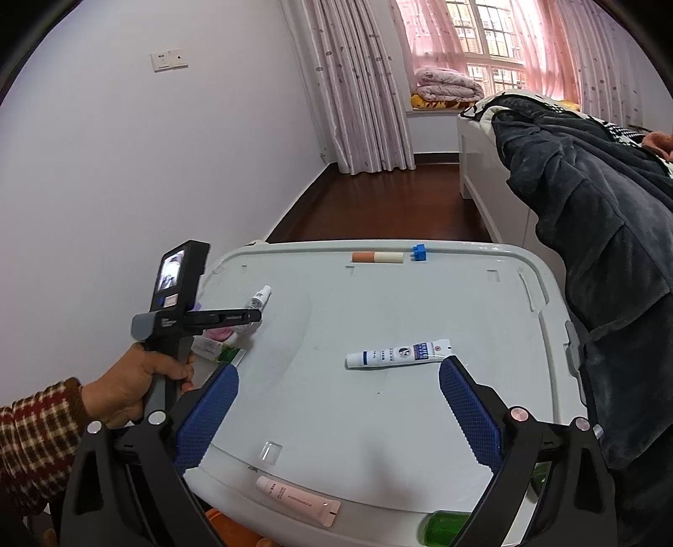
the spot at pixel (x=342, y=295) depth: 373 mm
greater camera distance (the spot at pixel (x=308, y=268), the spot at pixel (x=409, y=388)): the spot at pixel (x=308, y=268)
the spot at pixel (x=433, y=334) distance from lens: 288 mm
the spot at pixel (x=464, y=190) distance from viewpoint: 1191 mm
